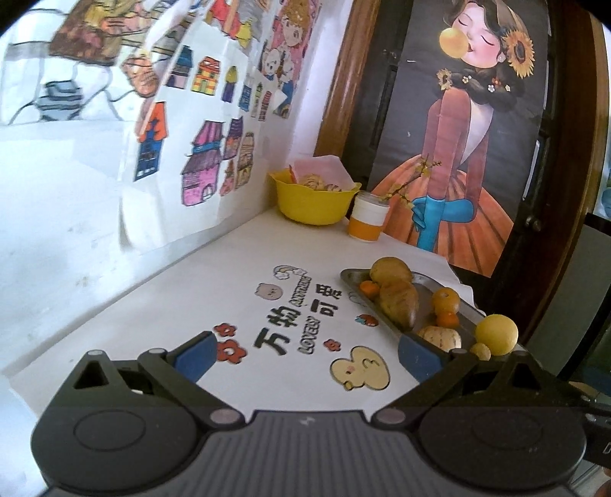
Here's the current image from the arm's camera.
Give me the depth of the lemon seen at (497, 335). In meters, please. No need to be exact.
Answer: 0.29 m, roughly.
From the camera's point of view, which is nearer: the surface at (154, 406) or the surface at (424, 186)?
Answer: That would be the surface at (154, 406).
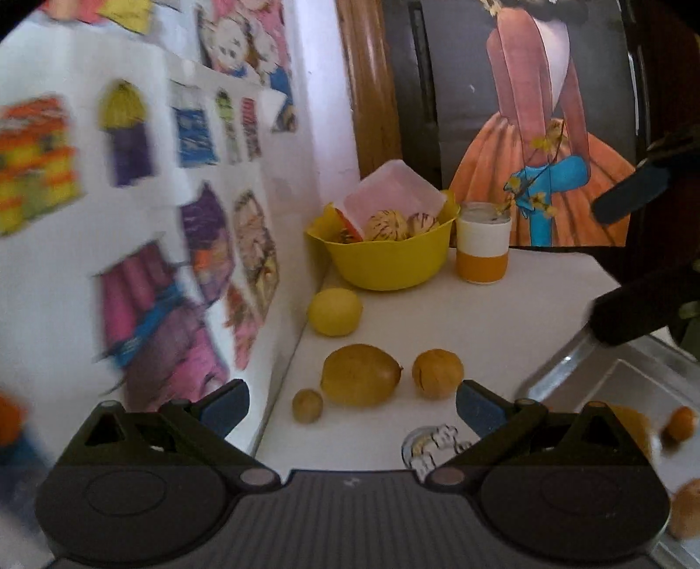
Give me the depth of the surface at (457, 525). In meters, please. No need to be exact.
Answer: 0.04 m, roughly.
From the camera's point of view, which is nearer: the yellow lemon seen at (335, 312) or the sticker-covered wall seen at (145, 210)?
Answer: That would be the sticker-covered wall.
